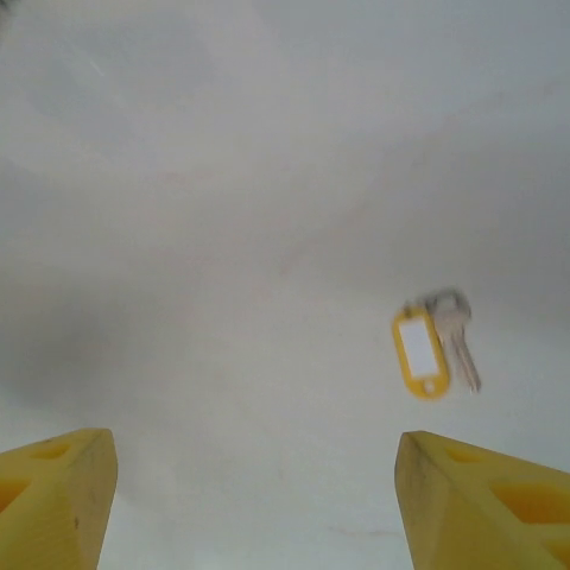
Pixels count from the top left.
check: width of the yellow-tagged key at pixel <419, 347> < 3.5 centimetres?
Yes

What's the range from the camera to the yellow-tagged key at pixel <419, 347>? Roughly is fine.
Looks like 10 inches.

